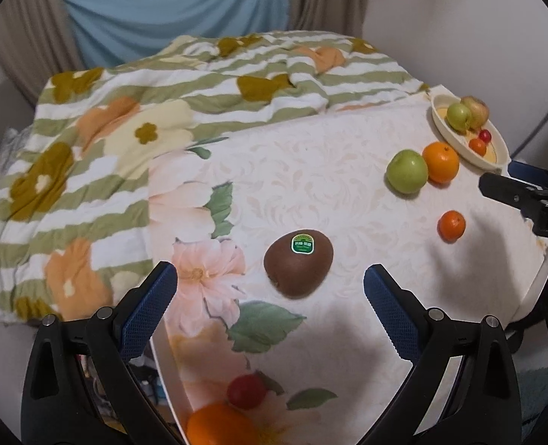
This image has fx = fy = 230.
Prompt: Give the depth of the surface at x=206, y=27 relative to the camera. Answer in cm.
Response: It's roughly 96.2 cm from the lens.

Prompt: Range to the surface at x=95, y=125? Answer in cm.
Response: 52.9 cm from the camera.

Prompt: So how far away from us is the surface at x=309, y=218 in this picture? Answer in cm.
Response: It's roughly 24.3 cm from the lens.

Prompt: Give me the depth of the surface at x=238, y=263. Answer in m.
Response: About 0.222 m.

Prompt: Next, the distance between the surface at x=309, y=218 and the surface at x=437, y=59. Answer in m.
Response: 1.103 m or so.

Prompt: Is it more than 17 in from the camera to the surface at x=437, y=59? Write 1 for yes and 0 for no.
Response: 1

